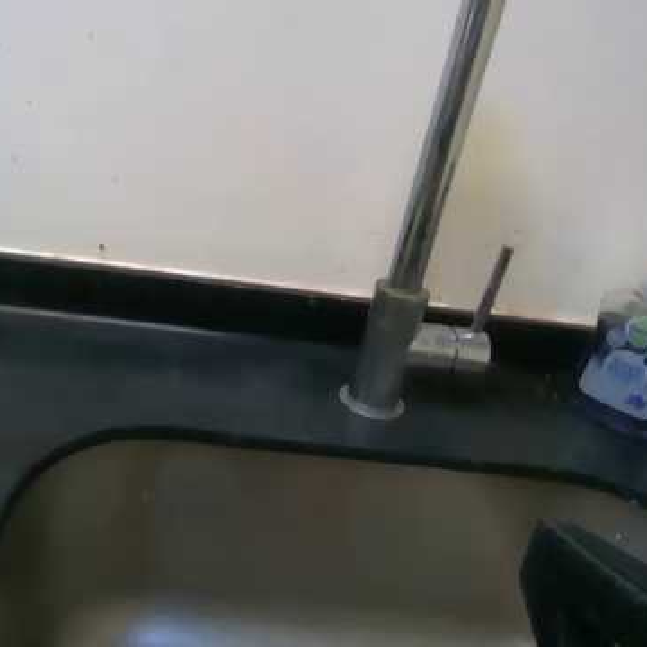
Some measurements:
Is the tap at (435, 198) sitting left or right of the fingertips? Right, judging by the image.
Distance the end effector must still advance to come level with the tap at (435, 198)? 29.5 centimetres in the pointing direction.
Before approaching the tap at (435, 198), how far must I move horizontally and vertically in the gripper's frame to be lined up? The gripper should go 11.9 centimetres right and 2.9 centimetres down.
